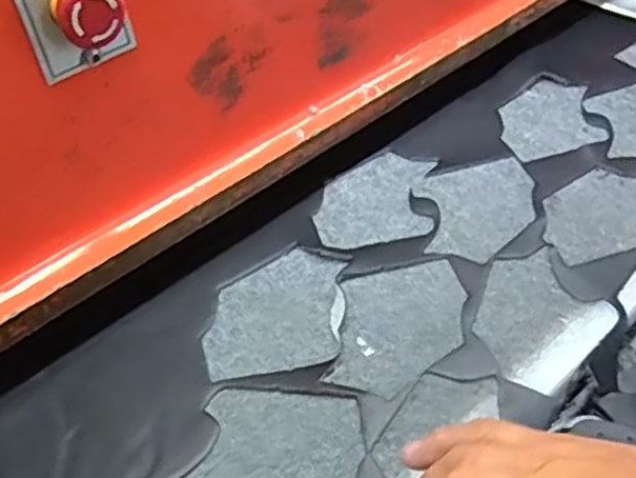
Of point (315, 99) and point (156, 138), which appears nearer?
point (156, 138)

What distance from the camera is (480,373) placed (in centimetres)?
49.6

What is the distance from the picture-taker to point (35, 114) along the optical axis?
43.0 centimetres

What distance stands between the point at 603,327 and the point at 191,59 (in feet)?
1.169

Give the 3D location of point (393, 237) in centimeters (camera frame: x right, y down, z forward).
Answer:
(6.4, -0.1, 59.5)

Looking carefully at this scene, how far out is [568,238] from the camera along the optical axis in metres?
0.584

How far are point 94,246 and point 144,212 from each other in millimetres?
44

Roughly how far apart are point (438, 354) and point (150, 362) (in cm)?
20.8

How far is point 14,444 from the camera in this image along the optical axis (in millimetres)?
481

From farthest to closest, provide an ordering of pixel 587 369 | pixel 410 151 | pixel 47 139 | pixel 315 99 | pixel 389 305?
1. pixel 410 151
2. pixel 315 99
3. pixel 389 305
4. pixel 587 369
5. pixel 47 139

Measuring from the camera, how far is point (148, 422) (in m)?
0.481

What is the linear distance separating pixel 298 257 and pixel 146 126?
6.38 inches

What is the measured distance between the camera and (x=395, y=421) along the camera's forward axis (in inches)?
18.71

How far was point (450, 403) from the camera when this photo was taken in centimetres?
48.2

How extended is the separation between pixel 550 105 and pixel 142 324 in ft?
1.486

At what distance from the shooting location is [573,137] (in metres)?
0.675

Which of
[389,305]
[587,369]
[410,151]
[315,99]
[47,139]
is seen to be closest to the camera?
[47,139]

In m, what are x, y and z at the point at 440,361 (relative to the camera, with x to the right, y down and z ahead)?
(0.089, 0.089, 0.508)

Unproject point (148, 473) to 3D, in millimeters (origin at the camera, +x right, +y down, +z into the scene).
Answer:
(-108, 150, 458)

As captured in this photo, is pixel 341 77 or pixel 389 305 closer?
pixel 389 305

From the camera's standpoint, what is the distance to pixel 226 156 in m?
0.563

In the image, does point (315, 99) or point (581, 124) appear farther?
point (581, 124)

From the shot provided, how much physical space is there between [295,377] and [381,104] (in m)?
0.258
